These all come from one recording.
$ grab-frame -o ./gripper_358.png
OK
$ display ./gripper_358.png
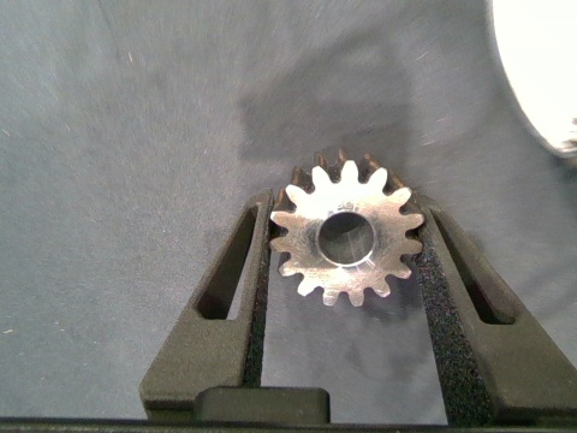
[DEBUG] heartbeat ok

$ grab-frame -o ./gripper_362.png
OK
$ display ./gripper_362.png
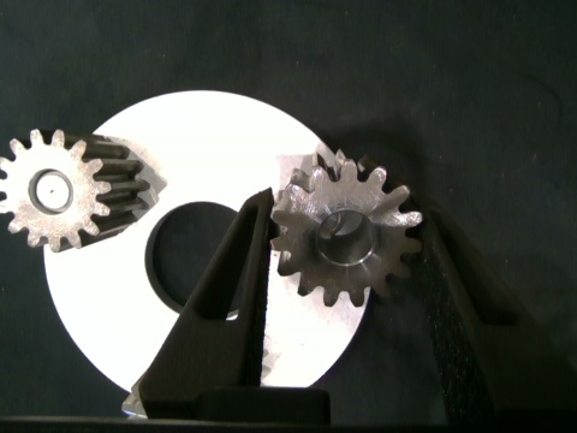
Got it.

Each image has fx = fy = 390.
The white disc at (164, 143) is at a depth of 148 mm.
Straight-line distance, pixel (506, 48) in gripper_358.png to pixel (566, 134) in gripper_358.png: 37 mm.
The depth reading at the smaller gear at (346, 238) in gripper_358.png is 116 mm.
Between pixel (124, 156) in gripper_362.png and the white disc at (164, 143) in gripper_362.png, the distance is 15 mm.
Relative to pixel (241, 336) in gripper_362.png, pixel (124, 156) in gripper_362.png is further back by 74 mm.
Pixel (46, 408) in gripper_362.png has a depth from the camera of 189 mm.
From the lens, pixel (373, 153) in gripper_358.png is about 148 mm away.
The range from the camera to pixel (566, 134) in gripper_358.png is 131 mm.
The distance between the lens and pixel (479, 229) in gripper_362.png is 157 mm.
